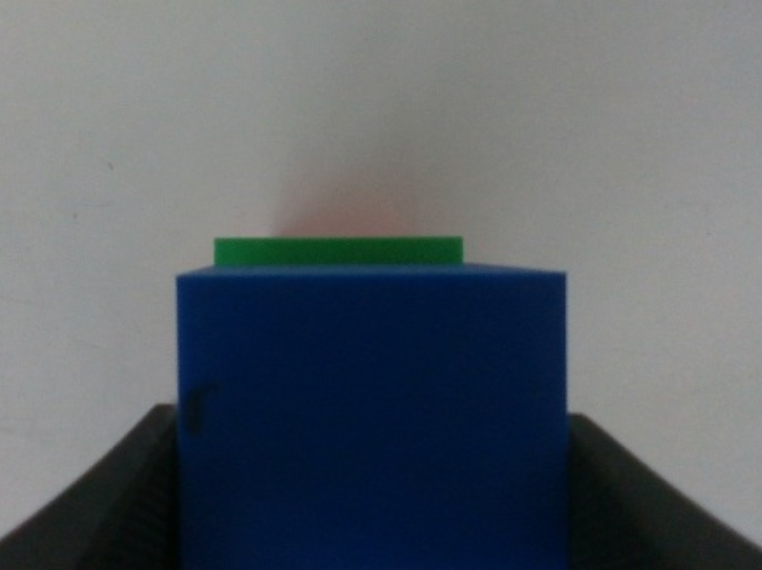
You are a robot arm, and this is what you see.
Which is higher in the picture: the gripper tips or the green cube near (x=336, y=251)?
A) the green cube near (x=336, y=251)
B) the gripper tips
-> A)
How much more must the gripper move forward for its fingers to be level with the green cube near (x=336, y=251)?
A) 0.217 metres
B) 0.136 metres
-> B)
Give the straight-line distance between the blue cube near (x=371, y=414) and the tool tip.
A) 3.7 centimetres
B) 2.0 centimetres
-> B)
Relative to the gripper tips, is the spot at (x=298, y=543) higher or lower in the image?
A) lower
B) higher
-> A)
